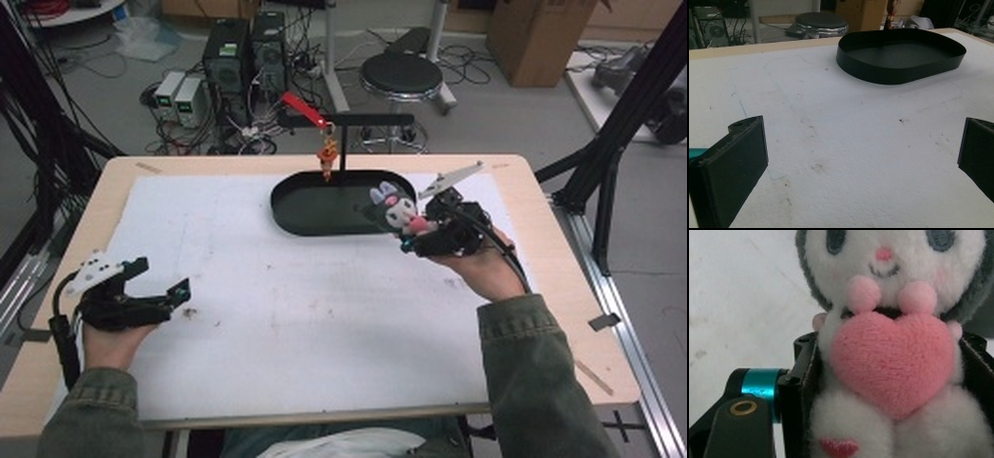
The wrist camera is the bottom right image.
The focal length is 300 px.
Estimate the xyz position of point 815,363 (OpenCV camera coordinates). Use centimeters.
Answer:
(-0.7, 0.6, 8.9)

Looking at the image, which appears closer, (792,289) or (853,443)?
(853,443)

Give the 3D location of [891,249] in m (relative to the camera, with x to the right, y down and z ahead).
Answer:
(0.013, -0.024, 0.077)

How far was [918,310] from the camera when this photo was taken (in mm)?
79

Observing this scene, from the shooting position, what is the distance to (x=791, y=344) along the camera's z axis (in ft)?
0.839

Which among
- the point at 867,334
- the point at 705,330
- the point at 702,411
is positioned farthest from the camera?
the point at 705,330

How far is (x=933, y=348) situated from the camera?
0.075 m

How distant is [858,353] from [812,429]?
2.4cm

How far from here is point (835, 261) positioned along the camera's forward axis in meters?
0.083

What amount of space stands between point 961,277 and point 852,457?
5.6cm

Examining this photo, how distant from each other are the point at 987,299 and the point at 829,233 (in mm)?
239

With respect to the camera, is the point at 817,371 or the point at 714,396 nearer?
the point at 817,371

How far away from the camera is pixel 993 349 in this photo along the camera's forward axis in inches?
10.20

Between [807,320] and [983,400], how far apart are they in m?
0.198

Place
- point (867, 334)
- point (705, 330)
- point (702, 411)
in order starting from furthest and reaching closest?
point (705, 330)
point (702, 411)
point (867, 334)

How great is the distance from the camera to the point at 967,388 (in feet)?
0.300

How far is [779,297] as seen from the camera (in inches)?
10.73

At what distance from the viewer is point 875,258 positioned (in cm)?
7.8

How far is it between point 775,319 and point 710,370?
67mm

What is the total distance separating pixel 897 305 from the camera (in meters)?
0.082

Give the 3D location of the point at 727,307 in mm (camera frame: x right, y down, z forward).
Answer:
(-100, -32, 267)

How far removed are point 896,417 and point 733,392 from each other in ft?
0.144

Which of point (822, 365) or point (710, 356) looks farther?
point (710, 356)
